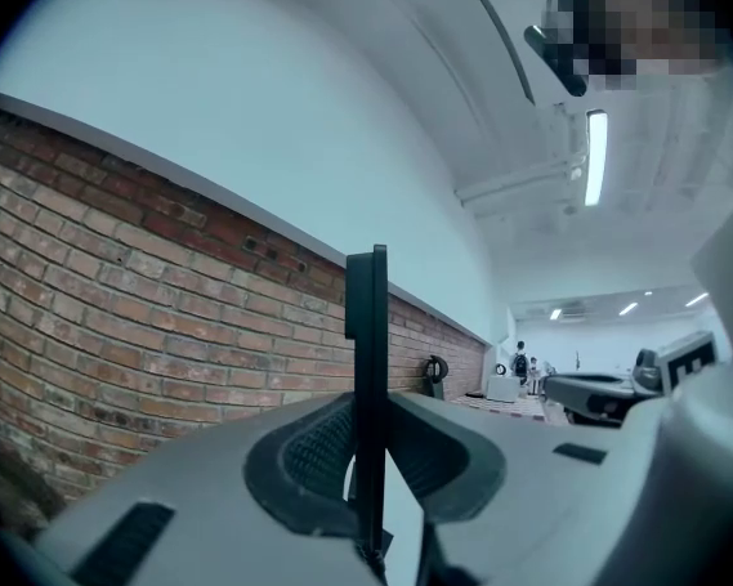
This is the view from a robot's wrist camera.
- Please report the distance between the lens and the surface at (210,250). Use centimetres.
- ~47 centimeters
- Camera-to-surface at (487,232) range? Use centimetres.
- ~269 centimeters
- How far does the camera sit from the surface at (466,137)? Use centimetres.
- ~149 centimeters
